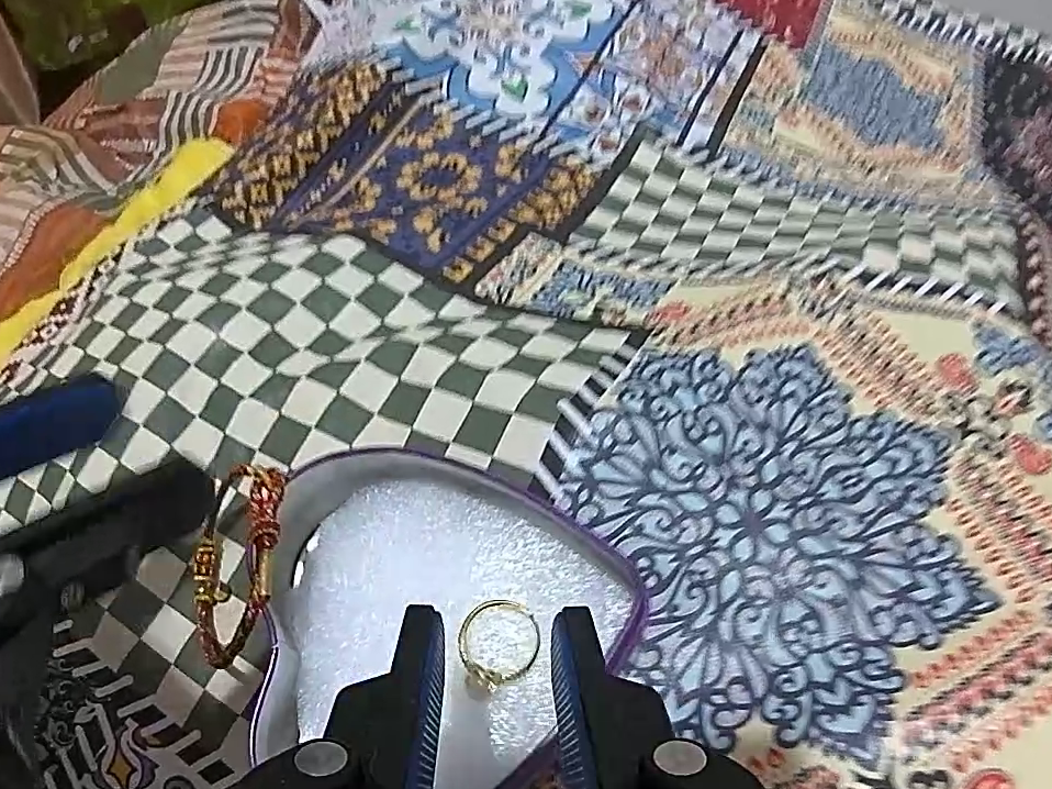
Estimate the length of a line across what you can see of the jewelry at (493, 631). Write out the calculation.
True size ≈ 2.0 cm
Edges: (478, 604), (518, 677)
Size in the image = √((518 − 478)² + (677 − 604)²) = 83 px
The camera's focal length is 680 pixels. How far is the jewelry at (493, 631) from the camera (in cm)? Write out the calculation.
Distance from the camera = focal length × true size ÷ size in the image = 680 × 2.0 ÷ 83 = 16.4 cm
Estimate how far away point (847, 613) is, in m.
0.155
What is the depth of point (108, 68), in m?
0.791
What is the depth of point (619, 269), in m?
0.274
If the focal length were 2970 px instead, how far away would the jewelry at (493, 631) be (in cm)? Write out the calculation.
Distance from the camera = focal length × true size ÷ size in the image = 2970 × 2.0 ÷ 83 = 71.6 cm
